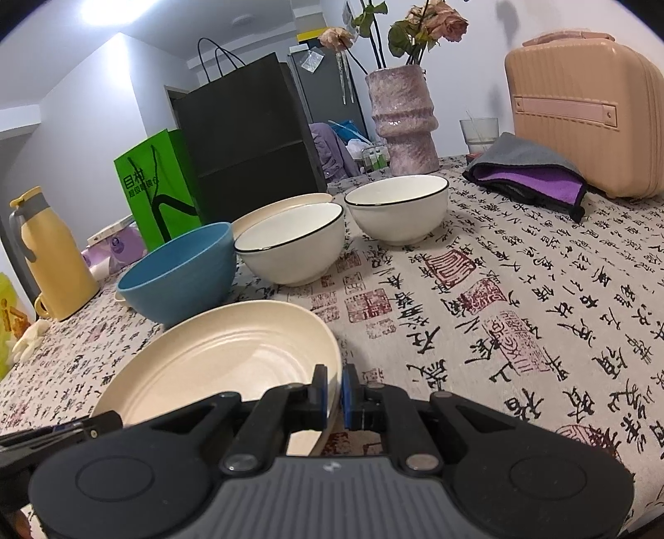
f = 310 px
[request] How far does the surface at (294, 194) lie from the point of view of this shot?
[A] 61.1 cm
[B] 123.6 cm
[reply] [A]
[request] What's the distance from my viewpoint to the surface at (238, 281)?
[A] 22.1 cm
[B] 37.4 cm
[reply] [B]
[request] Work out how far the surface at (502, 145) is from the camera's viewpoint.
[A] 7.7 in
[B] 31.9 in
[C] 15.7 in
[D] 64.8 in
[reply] [C]
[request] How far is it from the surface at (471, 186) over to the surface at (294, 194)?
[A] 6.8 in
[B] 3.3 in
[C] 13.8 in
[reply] [C]
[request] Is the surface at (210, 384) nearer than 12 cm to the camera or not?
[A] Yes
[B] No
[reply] [B]
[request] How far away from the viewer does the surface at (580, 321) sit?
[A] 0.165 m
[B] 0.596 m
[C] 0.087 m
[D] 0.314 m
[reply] [A]
